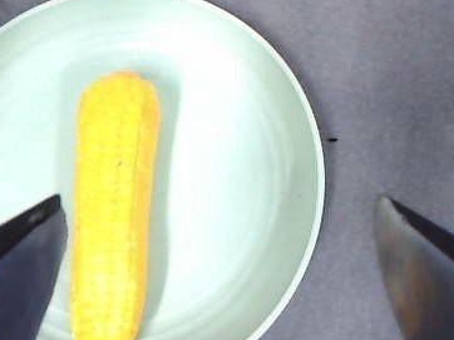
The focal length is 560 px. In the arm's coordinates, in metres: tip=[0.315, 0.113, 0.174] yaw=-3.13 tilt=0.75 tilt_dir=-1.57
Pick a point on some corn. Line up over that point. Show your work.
Corn: at (114, 213)
Where the gripper would land: (214, 270)
Offset right in the image ~ -0.046 m
Offset up in the image ~ 0.021 m
Image right, in the arm's axes = (cos(yaw), sin(yaw)) = (cos(-3.13), sin(-3.13)) = (-1.000, -0.012)
Image up, in the arm's axes = (-sin(yaw), cos(yaw)) = (0.012, -1.000)
Move = offset right * image right + offset up * image up = -0.046 * (-1.000, -0.012) + 0.021 * (0.012, -1.000) = (0.046, -0.020) m
Goal = tip + move = (0.315, 0.113) + (0.046, -0.020) = (0.361, 0.093) m
Length of the move = sqrt(0.046**2 + (-0.020)**2) = 0.050 m
Lined up before the move (within 0.02 m)? 0.050 >= 0.02, so no
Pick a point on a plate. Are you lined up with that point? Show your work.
Plate: at (247, 176)
Where the gripper would land: (214, 270)
Offset right in the image ~ 0.017 m
Offset up in the image ~ 0.048 m
Image right, in the arm's axes = (cos(yaw), sin(yaw)) = (cos(-3.13), sin(-3.13)) = (-1.000, -0.012)
Image up, in the arm's axes = (-sin(yaw), cos(yaw)) = (0.012, -1.000)
Move = offset right * image right + offset up * image up = 0.017 * (-1.000, -0.012) + 0.048 * (0.012, -1.000) = (-0.016, -0.048) m
Goal = tip + move = (0.315, 0.113) + (-0.016, -0.048) = (0.299, 0.065) m
Length of the move = sqrt((-0.016)**2 + (-0.048)**2) = 0.051 m
Lined up (within 0.02 m)? 0.051 >= 0.02, so no
